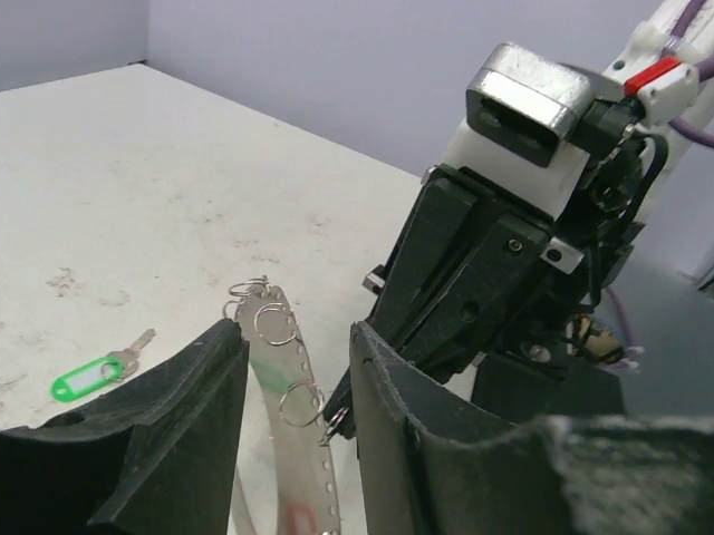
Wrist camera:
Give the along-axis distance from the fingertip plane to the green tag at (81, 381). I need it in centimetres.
7.1
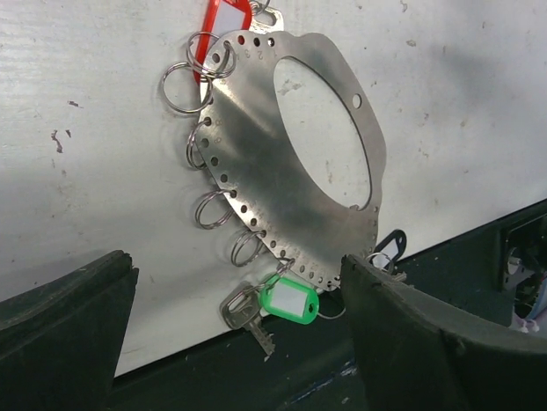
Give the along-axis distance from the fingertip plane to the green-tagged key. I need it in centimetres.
2.3
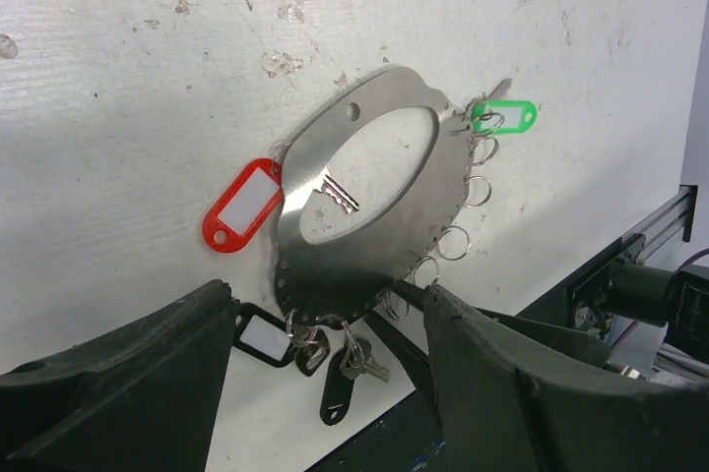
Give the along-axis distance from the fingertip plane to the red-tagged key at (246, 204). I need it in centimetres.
5.5
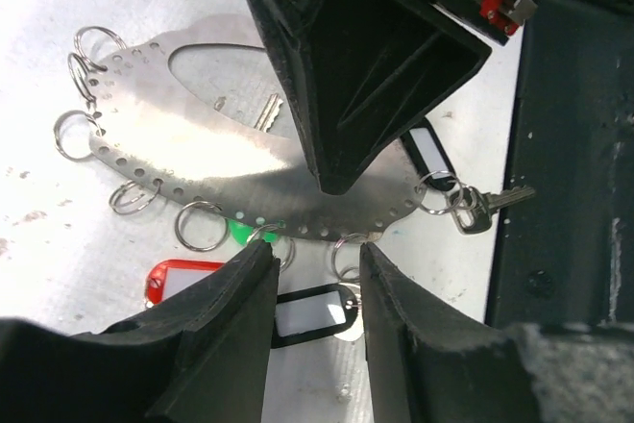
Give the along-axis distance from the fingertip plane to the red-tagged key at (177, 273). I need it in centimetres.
0.7
